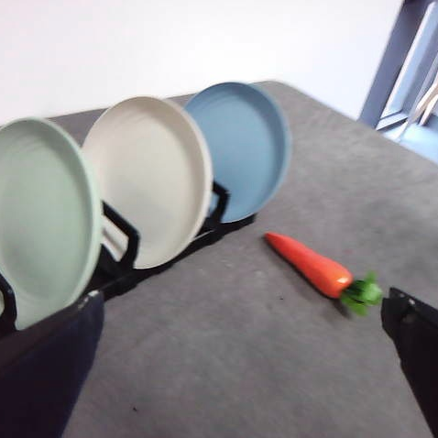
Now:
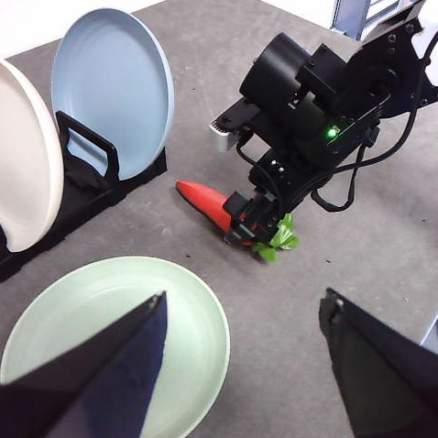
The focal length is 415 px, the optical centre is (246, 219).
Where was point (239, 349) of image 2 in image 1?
[338, 389]
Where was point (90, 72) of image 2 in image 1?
[210, 129]
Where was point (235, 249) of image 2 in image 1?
[322, 301]
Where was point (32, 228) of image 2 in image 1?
[161, 249]
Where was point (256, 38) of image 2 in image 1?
[316, 127]
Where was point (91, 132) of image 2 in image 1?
hidden
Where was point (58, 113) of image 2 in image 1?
hidden
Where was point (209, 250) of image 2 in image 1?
[299, 296]
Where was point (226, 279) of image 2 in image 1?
[318, 325]
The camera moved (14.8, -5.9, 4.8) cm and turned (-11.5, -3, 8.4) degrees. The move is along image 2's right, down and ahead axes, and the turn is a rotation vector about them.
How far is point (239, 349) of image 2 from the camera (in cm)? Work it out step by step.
Same point in image 1: (338, 389)
Lens distortion: small
With the camera's turn undone = (338, 389) rotated by (11.5, 3, -8.4) degrees = (372, 284)
Parallax in x = 372 − 239 = 133 px
Pixels from centre = 372 − 246 = 126 px
Depth = (focal length × move right − pixels from centre × move ahead) / parallax = (415 × 14.8 − 126 × 4.8) / 133 = (6142 − 604.8) / 133 = 5537.2 / 133 = 41.6 cm
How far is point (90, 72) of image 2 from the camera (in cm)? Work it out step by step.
Same point in image 1: (210, 129)
Lens distortion: small
With the camera's turn undone = (210, 129) rotated by (11.5, 3, -8.4) degrees = (210, 43)
Parallax in x = 210 − 90 = 120 px
Pixels from centre = 210 − 246 = -36 px
Depth = (focal length × move right − pixels from centre × move ahead) / parallax = (415 × 14.8 − (-36) × 4.8) / 120 = (6142 − (-172.8)) / 120 = 6314.8 / 120 = 52.6 cm
